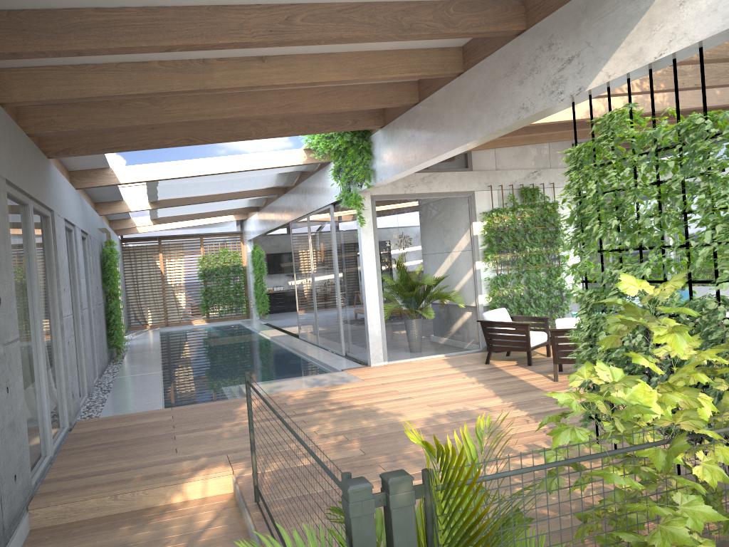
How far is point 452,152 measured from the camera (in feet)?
22.2

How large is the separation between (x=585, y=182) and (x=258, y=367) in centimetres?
763

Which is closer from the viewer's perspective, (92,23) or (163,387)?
(92,23)

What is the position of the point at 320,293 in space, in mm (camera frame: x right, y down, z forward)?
(-868, 402, 12518)

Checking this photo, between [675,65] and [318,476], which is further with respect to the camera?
[318,476]

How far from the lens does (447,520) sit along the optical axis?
229 centimetres

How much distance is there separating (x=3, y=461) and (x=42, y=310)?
2546 mm

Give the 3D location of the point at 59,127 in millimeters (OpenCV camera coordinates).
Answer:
(-2978, -1428, 6163)

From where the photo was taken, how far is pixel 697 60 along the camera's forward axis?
588cm

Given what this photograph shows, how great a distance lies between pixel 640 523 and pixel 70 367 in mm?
6815

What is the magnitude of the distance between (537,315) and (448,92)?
5.09m

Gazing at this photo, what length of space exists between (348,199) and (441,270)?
192 centimetres

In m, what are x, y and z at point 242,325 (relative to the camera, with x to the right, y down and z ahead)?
(-4.00, 1.69, 20.66)

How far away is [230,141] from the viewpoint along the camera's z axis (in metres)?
7.92

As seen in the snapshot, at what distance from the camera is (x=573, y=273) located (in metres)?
4.99

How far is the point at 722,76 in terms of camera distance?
293 inches

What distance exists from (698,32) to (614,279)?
64.0 inches

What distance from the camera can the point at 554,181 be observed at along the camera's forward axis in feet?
35.6

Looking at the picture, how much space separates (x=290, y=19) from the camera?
4.60 meters

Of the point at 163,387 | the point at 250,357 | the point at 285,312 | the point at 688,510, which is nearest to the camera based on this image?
the point at 688,510

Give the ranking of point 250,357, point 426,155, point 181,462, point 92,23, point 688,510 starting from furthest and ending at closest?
point 250,357
point 426,155
point 181,462
point 92,23
point 688,510

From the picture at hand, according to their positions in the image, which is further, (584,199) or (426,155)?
(426,155)

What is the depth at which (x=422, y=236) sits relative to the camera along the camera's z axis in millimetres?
10143
